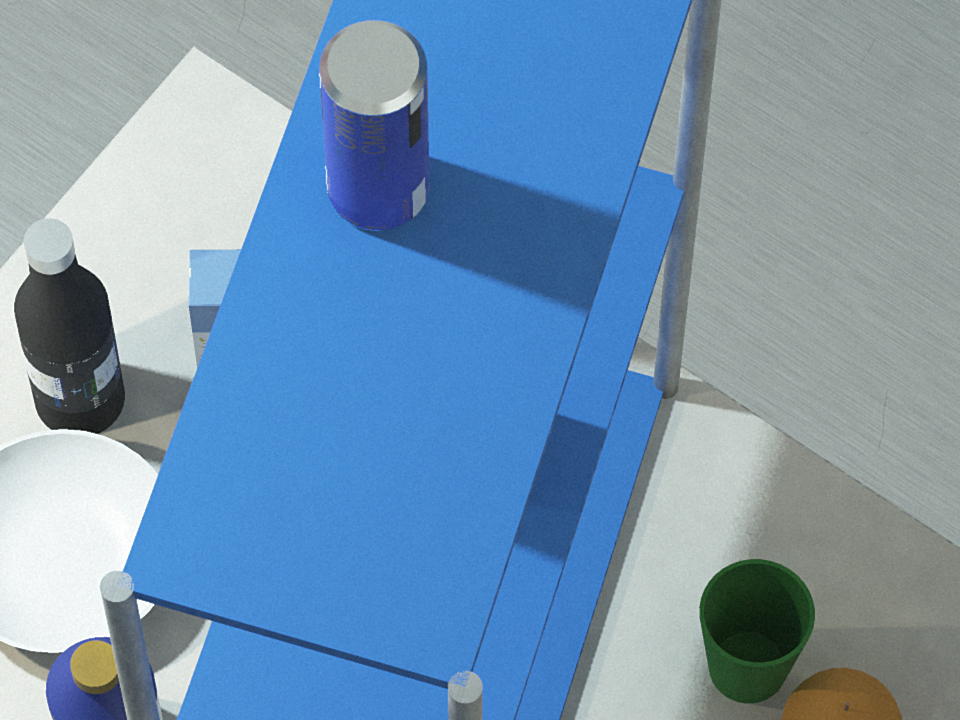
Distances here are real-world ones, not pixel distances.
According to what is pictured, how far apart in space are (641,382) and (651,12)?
580mm

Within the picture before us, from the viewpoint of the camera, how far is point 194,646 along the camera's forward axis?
8.874 ft

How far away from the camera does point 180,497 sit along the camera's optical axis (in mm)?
2110

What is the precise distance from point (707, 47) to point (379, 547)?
407 mm

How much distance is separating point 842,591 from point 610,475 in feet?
0.552

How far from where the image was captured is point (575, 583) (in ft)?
8.900

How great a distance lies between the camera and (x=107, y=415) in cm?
275.3

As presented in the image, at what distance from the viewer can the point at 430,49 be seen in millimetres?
2219

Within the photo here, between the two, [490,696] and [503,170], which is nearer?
[503,170]

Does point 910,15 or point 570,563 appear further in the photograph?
point 910,15

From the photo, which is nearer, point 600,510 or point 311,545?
point 311,545

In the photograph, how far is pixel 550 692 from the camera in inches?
105.56

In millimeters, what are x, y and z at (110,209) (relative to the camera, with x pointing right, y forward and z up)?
(-249, 2837, 101)

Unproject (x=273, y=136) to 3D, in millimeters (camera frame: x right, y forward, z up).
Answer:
(-140, 2861, 152)

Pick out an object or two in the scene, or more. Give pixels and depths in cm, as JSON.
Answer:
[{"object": "can", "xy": [375, 124], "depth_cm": 206.4}, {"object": "cup", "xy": [754, 627], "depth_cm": 270.0}]

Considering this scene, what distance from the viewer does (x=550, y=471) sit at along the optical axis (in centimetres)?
243.1

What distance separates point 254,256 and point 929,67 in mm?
1673

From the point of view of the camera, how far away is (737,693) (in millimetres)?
2670
